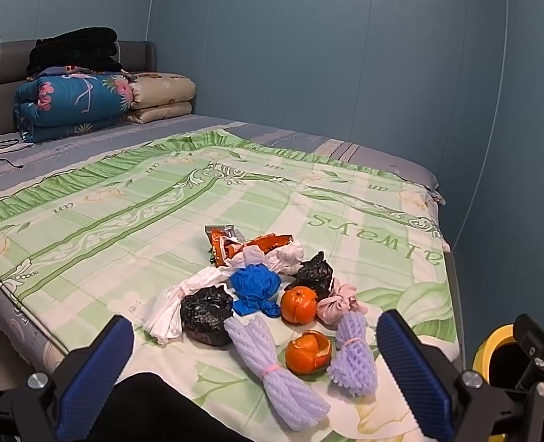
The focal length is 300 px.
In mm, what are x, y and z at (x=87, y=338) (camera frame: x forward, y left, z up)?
(308, 229, -146)

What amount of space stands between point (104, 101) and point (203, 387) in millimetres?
1590

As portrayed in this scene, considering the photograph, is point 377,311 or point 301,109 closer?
point 377,311

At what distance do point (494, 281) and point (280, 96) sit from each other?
65.71 inches

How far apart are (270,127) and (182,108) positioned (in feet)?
2.170

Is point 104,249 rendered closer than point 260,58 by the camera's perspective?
Yes

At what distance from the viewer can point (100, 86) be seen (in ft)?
4.329

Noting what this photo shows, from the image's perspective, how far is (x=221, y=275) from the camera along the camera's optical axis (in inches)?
17.49

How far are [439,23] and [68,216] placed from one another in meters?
2.004

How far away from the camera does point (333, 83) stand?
175.6 centimetres

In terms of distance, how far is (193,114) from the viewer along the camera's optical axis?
2.242 metres

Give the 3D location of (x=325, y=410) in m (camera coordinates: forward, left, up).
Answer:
(0.254, -0.055, -0.185)

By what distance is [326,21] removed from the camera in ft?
5.287

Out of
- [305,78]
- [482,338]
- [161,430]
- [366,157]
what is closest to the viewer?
[161,430]

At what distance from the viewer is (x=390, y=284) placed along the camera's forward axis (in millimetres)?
520

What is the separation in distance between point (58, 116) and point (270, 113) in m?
1.358

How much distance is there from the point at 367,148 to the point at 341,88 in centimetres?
41.7

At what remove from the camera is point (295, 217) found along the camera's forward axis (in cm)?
72.2

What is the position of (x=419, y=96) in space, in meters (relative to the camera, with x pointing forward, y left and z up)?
(1.547, -0.885, 0.743)

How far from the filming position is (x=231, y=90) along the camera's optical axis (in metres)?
2.065

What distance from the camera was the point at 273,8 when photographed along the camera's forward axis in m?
1.704

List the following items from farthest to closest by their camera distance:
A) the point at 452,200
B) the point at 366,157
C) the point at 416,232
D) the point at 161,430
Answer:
the point at 452,200, the point at 366,157, the point at 416,232, the point at 161,430
